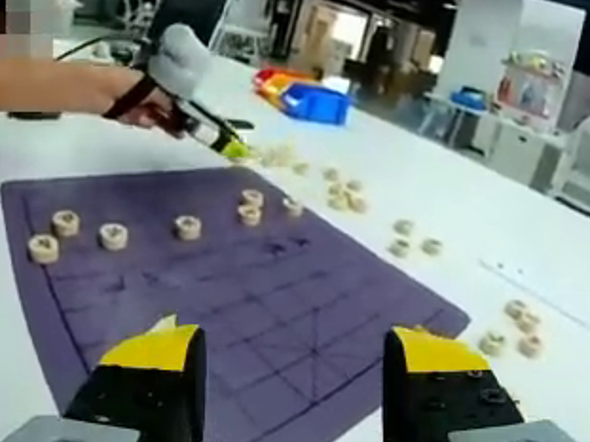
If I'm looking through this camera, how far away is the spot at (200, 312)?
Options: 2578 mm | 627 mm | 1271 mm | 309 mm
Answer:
309 mm
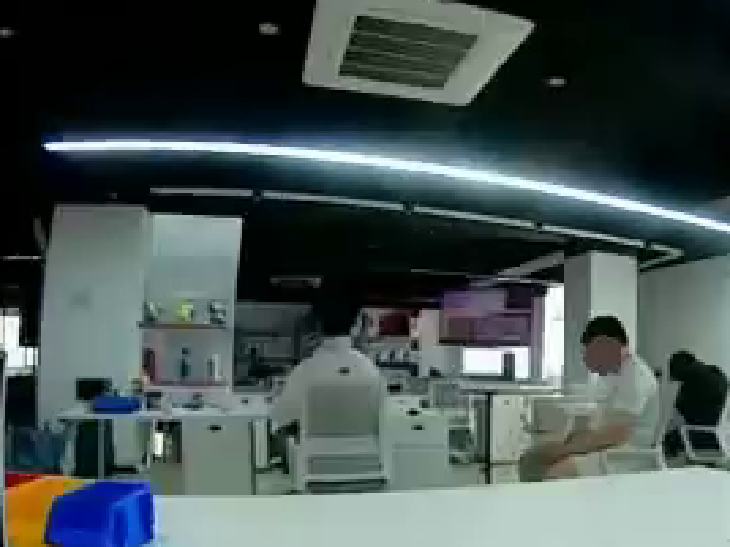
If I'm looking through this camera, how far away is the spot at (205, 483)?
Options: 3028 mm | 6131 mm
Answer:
3028 mm
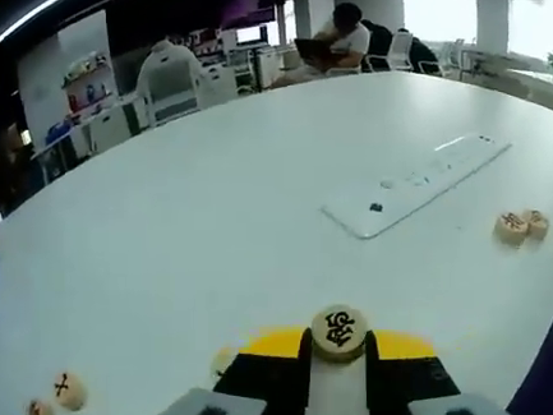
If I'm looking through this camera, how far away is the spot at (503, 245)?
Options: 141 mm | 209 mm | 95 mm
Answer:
141 mm
